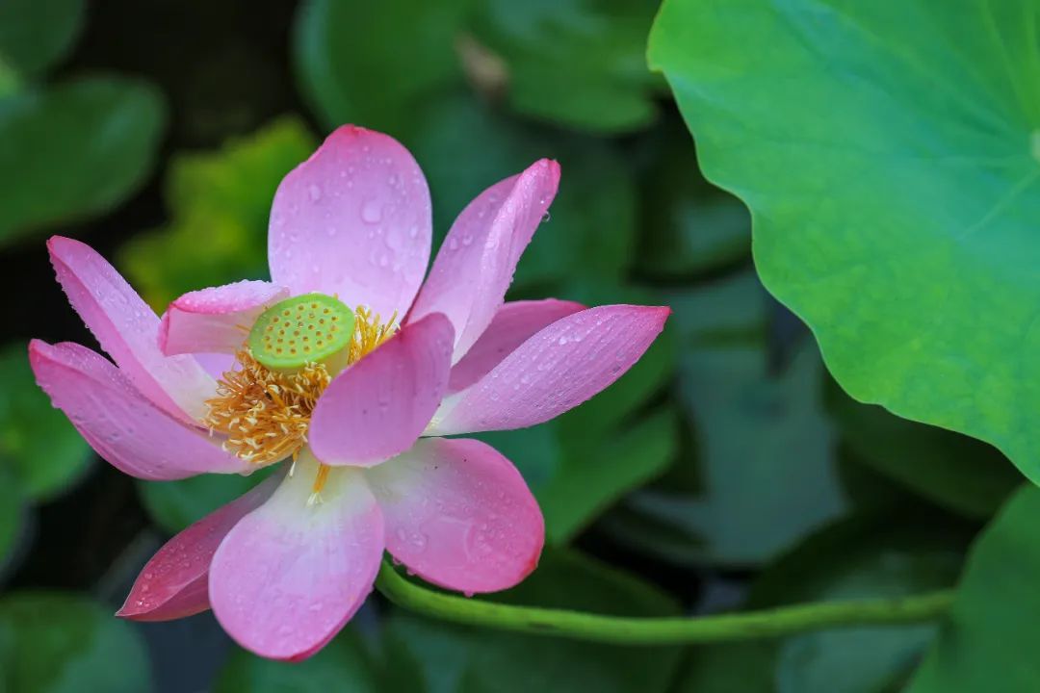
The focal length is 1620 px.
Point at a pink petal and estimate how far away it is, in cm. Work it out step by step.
Pixel: (555, 370)
Endpoints: (431, 434), (668, 310)
Size in the image = sqrt((668 - 431)^2 + (434 - 310)^2) = 267 px
True size ≈ 7.6 cm
Depth = focal length * true size / size in the image = 1620 * 7.6 / 267 = 46.1 cm
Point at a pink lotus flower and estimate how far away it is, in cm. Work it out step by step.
Pixel: (341, 396)
Endpoints: (133, 474), (663, 308)
Size in the image = sqrt((663 - 133)^2 + (474 - 308)^2) = 555 px
True size ≈ 16.2 cm
Depth = focal length * true size / size in the image = 1620 * 16.2 / 555 = 47.3 cm
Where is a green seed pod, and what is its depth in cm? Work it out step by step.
Pixel: (300, 331)
Endpoints: (249, 347), (352, 316)
Size in the image = sqrt((352 - 249)^2 + (347 - 316)^2) = 108 px
True size ≈ 3.3 cm
Depth = focal length * true size / size in the image = 1620 * 3.3 / 108 = 49.5 cm
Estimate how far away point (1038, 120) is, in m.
0.585
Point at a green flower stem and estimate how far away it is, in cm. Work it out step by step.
Pixel: (663, 625)
Endpoints: (376, 583), (937, 616)
Size in the image = sqrt((937 - 376)^2 + (616 - 583)^2) = 562 px
True size ≈ 18.0 cm
Depth = focal length * true size / size in the image = 1620 * 18.0 / 562 = 51.9 cm
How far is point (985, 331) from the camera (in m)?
0.515
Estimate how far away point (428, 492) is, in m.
0.476
